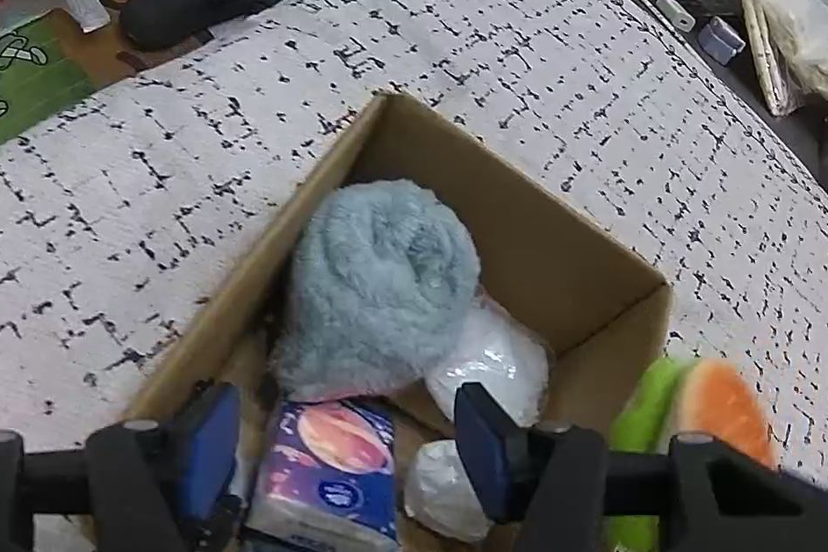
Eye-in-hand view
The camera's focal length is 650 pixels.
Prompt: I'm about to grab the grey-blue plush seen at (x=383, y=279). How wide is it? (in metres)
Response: about 0.070 m

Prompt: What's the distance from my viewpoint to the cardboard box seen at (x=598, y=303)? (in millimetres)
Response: about 285 mm

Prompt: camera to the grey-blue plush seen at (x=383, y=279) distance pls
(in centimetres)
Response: about 24.2 cm

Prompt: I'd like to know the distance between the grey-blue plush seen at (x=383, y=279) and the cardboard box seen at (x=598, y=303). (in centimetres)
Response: about 11.2 cm

